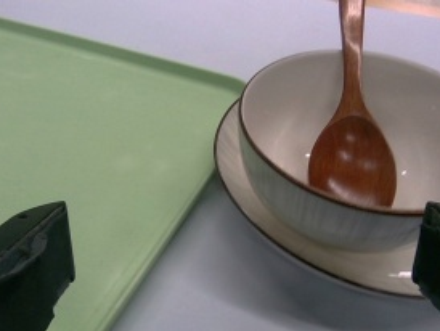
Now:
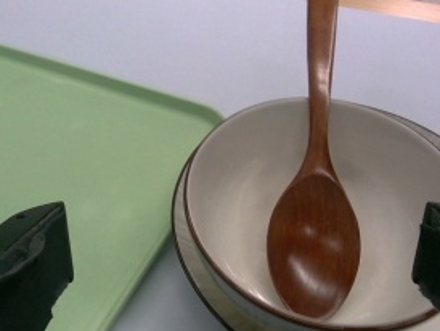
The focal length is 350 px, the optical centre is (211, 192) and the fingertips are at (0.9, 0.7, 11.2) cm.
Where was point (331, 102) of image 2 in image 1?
[363, 54]
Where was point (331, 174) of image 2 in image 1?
[367, 115]
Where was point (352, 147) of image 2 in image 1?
[383, 96]
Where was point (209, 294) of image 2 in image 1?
[257, 216]
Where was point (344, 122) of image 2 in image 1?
[377, 72]
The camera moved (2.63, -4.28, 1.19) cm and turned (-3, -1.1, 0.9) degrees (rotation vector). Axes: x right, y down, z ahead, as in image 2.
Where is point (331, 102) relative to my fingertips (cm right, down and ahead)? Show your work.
In image 1: (363, 54)
Lens distortion: small
Without the rotation = (363, 54) rotated by (3, 1.1, -0.9) degrees = (372, 29)
Parallax in y = 29 - 102 = -73 px
Pixels from centre = 29 - 192 = -163 px
Depth = (focal length * move down - pixels from centre * move ahead) / parallax = (350 * (-4.28) - (-163) * 1.19) / (-73) = (-1498 - (-193.97)) / (-73) = -1304.03 / (-73) = 17.9 cm
Right of the camera = (x - centre x) * depth / focal length = (331 - 211) * 17.9 / 350 = 6.1 cm
Down from the camera = (y - centre y) * depth / focal length = (102 - 192) * 17.9 / 350 = -4.6 cm
Offset = (right, down, depth) - fingertips = (6.1, -4.6, 17.9) - (0.9, 0.7, 11.2) = (5.2, -5.3, 6.7) cm
Between the fingers? no
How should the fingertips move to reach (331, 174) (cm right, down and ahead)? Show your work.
In image 1: (367, 115)
Lens distortion: small
Without the rotation = (367, 115) rotated by (3, 1.1, -0.9) degrees = (376, 92)
Parallax in y = 92 - 174 = -82 px
Pixels from centre = 92 - 192 = -100 px
Depth = (focal length * move down - pixels from centre * move ahead) / parallax = (350 * (-4.28) - (-100) * 1.19) / (-82) = (-1498 - (-119)) / (-82) = -1379 / (-82) = 16.8 cm
Right of the camera = (x - centre x) * depth / focal length = (331 - 211) * 16.8 / 350 = 5.8 cm
Down from the camera = (y - centre y) * depth / focal length = (174 - 192) * 16.8 / 350 = -0.9 cm
Offset = (right, down, depth) - fingertips = (5.8, -0.9, 16.8) - (0.9, 0.7, 11.2) = (4.9, -1.6, 5.6) cm
Between the fingers? no
